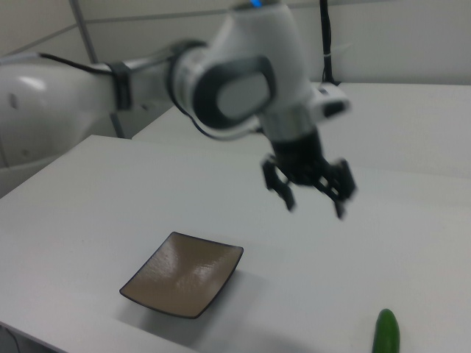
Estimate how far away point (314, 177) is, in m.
0.682
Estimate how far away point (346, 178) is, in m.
0.665
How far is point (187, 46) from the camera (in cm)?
62.1
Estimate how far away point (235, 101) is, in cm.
54.3
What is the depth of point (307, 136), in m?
0.637
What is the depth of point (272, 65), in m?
0.562
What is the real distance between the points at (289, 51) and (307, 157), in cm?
16.0
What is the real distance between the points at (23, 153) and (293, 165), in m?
0.362
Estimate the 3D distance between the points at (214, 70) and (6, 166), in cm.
25.4
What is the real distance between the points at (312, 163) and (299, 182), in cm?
5.2
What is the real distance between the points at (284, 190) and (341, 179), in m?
0.112
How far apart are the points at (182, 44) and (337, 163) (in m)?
0.284
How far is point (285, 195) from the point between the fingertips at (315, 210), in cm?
5.5
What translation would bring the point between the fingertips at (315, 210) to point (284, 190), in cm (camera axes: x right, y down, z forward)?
-5.3, -3.5, -0.9
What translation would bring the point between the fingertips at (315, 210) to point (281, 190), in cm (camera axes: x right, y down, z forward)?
-5.7, -3.5, -0.6
